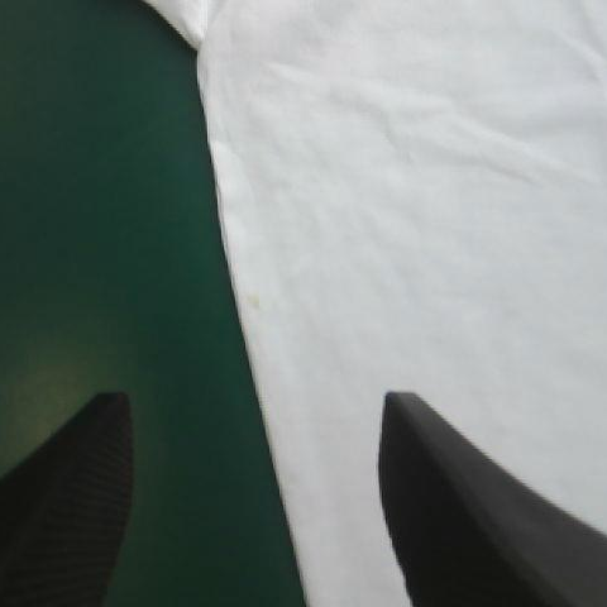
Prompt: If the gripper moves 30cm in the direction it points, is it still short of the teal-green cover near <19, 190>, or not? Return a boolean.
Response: False

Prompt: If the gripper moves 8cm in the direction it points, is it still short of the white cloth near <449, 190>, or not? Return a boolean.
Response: True

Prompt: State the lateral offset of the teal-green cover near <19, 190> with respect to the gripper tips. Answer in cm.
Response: Roughly 9.6cm to the left.

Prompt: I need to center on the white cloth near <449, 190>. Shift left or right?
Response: Confirmed: right.

